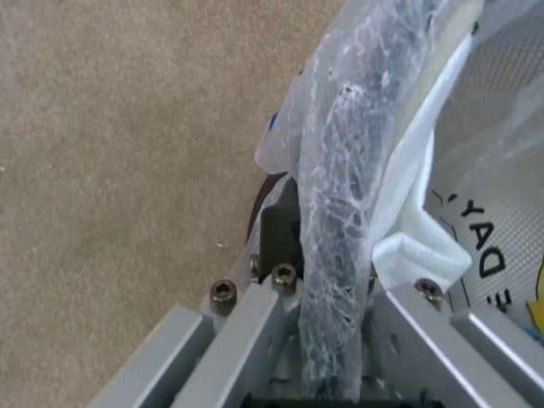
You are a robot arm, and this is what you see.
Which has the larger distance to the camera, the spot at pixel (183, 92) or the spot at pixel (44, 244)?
The spot at pixel (183, 92).
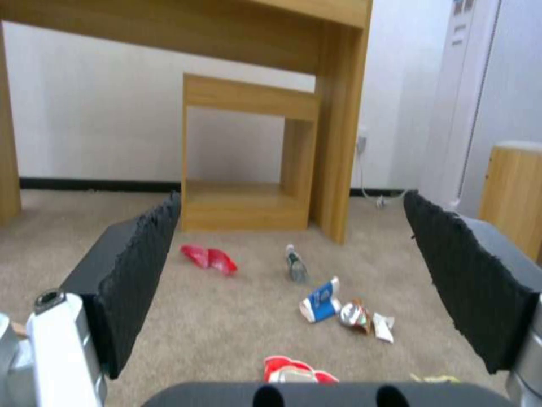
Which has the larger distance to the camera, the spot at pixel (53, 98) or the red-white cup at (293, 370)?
The spot at pixel (53, 98).
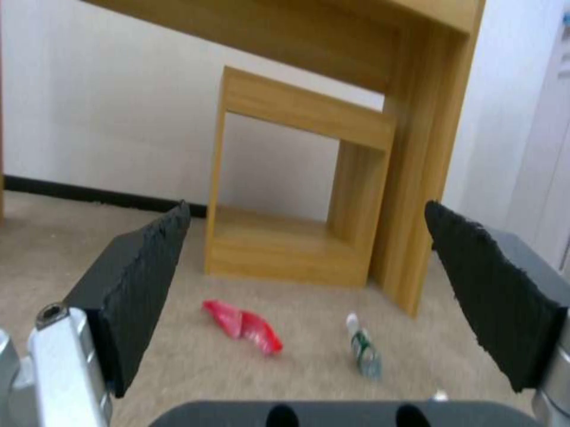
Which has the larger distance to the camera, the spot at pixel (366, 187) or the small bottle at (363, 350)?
The spot at pixel (366, 187).
